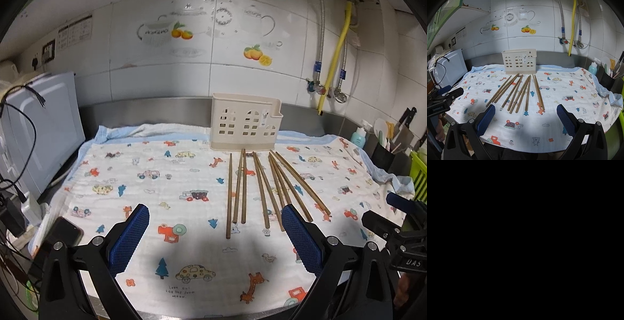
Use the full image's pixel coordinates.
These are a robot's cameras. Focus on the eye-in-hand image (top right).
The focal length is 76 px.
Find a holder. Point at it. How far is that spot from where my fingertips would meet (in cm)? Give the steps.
Where the fingertips would meet: at (526, 104), depth ≈ 12.9 cm
Holder: at (519, 63), depth ≈ 41.7 cm
Ahead = object depth − fingertip depth = 41.7 − 12.9 = 28.8 cm
Right of the fingertips ≈ -3.4 cm
Down from the fingertips ≈ -15.1 cm
Total distance = √(ahead² + right² + down²) = √(28.8² + (-3.4)² + (-15.1)²) = 32.7 cm
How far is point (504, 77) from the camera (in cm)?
44.3
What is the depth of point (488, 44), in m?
0.493
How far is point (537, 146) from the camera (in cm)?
14.7
